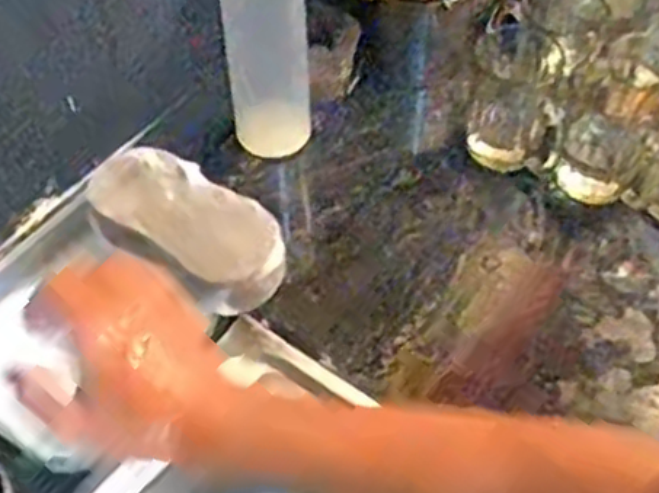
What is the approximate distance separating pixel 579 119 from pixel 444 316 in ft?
0.668

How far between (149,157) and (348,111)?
274mm

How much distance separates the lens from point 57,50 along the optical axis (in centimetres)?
70.6

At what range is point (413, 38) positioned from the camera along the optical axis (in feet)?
2.837

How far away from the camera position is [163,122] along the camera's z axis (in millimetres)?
778

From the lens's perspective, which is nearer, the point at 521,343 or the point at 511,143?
the point at 521,343

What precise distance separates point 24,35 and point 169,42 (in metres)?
0.121

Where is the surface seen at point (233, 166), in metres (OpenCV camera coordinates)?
(-0.087, -0.073, 0.823)

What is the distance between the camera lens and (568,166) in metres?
0.795

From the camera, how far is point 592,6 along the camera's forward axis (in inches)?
32.59

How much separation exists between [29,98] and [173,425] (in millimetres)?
330

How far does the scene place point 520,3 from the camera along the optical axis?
2.689ft

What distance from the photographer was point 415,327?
733 mm

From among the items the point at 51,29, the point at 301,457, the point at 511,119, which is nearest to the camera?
the point at 301,457

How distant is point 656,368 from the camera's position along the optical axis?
27.76 inches

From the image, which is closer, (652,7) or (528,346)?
(528,346)

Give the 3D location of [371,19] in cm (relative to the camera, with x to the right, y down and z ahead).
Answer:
(4.0, -21.6, 85.8)

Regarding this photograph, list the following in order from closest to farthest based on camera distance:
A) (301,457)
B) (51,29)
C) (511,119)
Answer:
(301,457), (51,29), (511,119)

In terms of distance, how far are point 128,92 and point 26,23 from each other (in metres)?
0.100

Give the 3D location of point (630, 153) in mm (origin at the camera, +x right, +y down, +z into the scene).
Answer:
(256, -79, 769)

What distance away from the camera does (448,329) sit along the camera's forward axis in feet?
2.398

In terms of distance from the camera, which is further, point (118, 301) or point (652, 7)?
point (652, 7)

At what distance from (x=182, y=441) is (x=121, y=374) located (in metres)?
0.050
